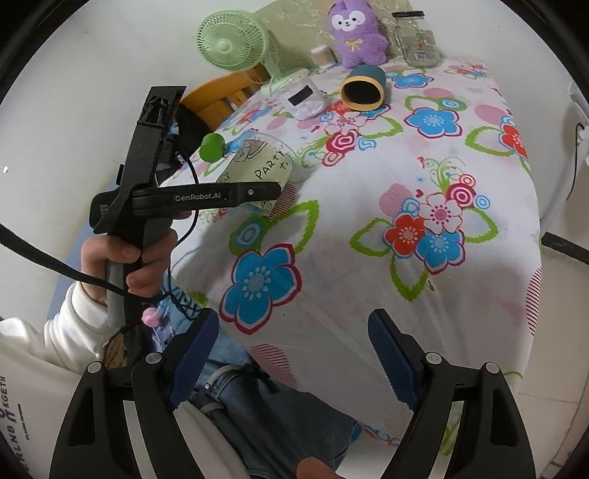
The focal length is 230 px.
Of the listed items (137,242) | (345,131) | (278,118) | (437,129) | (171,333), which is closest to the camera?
(137,242)

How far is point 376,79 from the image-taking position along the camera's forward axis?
24.4cm

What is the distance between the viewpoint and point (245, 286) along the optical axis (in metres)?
0.219

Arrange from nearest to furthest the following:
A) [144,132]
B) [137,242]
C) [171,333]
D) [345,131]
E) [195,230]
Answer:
[144,132] → [137,242] → [345,131] → [195,230] → [171,333]

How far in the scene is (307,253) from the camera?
0.672ft

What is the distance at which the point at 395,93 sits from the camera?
0.285 meters

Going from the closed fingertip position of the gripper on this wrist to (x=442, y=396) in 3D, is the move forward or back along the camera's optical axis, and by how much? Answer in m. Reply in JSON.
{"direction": "back", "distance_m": 0.080}

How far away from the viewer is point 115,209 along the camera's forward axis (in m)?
0.127

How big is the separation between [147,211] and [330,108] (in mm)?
343

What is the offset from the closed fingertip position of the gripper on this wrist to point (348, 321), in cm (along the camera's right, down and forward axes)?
(3.9, 1.4, 2.7)

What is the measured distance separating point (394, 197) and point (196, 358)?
0.196 metres

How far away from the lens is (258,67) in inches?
24.31

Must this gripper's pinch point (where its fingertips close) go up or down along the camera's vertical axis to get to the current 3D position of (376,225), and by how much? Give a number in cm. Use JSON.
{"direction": "up", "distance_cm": 6.0}

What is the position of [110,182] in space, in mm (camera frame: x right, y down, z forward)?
(-1230, -468, 1105)

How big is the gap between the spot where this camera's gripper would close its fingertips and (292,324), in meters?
0.051

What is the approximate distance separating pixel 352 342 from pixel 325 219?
116mm

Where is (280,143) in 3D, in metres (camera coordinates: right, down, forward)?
(-0.020, -0.177, 0.340)

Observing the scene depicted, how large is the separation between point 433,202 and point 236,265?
0.206 metres

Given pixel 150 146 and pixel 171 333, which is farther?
pixel 171 333

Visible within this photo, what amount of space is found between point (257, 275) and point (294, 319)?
0.062m

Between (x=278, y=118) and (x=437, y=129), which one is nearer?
(x=437, y=129)

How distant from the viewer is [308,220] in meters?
0.225

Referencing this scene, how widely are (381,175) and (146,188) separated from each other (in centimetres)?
21.4

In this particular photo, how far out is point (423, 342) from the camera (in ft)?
0.406

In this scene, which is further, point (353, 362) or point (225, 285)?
point (225, 285)

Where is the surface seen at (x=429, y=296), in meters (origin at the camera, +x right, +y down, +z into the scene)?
(0.095, 0.031, 0.136)

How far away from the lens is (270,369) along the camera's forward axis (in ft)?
0.551
